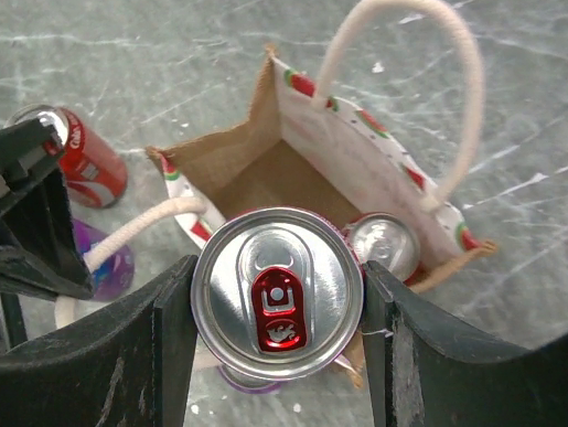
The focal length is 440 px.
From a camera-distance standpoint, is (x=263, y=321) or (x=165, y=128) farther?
(x=165, y=128)

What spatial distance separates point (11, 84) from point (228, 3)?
0.26 meters

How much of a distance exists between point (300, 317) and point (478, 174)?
0.38m

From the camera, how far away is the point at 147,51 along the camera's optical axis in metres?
0.50

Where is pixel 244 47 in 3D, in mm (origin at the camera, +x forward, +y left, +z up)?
(493, 45, 187)

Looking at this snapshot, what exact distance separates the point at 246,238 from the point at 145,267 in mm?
336

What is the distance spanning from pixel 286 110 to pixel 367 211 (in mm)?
126

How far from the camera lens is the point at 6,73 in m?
0.50

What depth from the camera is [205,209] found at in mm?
326

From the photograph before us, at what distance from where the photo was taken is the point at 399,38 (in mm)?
488

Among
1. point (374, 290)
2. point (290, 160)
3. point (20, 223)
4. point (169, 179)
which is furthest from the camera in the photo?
point (290, 160)

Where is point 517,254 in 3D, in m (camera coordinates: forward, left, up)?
(0.424, -0.235, -0.041)

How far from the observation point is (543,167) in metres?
0.44

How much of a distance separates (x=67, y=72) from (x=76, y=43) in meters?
0.04

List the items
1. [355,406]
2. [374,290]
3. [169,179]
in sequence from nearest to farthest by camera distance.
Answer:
[374,290] < [169,179] < [355,406]

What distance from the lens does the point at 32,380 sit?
0.05 metres

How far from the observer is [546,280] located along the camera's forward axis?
416 millimetres

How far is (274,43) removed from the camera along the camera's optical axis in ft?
1.62

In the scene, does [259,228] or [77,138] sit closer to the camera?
[259,228]

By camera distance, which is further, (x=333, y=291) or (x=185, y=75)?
(x=185, y=75)

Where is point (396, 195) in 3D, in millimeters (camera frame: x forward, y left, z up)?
(357, -94, 15)

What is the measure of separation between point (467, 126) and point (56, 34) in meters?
0.48

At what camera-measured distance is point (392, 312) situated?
10.1 centimetres
